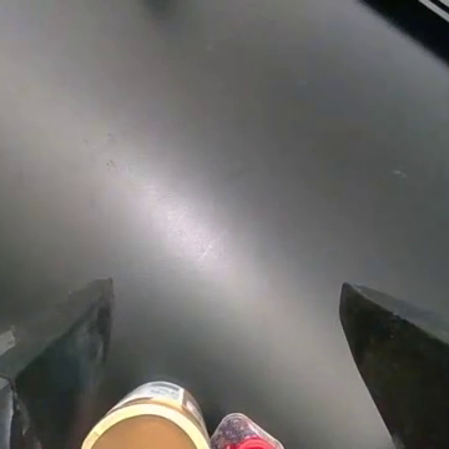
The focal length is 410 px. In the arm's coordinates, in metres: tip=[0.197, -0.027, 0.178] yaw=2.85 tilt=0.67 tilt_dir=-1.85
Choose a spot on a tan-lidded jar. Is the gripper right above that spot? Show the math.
Tan-lidded jar: at (150, 423)
Spot straight below the gripper: (213, 334)
Error right in the image ≈ -0.030 m
Error up in the image ≈ -0.042 m
Image right, in the arm's axes = (cos(yaw), sin(yaw)) = (cos(2.85), sin(2.85)) = (-0.958, 0.287)
Image up, in the arm's axes = (-sin(yaw), cos(yaw)) = (-0.287, -0.958)
Move = error right × image right + error up × image up = -0.030 × (-0.958, 0.287) + (-0.042) × (-0.287, -0.958) = (0.041, 0.032) m
Target = tip + move = (0.197, -0.027) + (0.041, 0.032) = (0.238, 0.005) m
Length of the move = √(0.041² + 0.032²) = 0.052 m
Lined up (within 0.02 m)? 0.052 ≥ 0.02, so no
